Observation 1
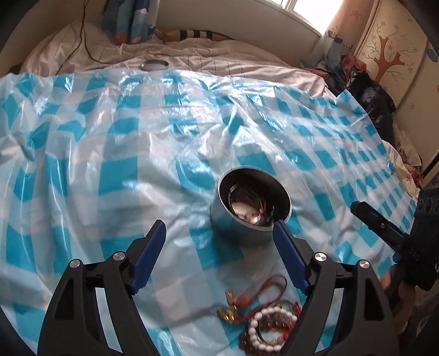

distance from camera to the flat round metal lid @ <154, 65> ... 46.0 centimeters
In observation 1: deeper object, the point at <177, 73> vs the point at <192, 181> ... the point at <177, 73>
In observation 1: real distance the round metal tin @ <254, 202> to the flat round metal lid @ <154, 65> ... 55.4 centimeters
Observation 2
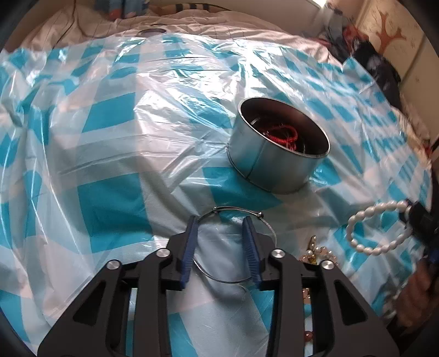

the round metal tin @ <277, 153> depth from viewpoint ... 12.3 centimeters
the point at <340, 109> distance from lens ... 28.7 centimeters
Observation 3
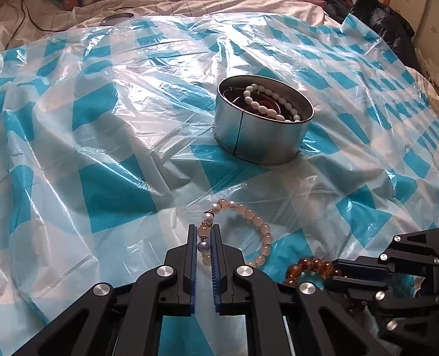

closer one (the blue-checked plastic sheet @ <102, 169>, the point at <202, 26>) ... the blue-checked plastic sheet @ <102, 169>
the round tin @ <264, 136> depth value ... 16.8 centimeters
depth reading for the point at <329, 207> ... 17.2 centimeters
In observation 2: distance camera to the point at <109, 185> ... 11.2 centimeters
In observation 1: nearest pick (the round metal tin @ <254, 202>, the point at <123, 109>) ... the round metal tin @ <254, 202>
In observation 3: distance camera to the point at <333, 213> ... 17.0 centimeters
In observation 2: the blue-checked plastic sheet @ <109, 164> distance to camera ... 11.7 centimeters
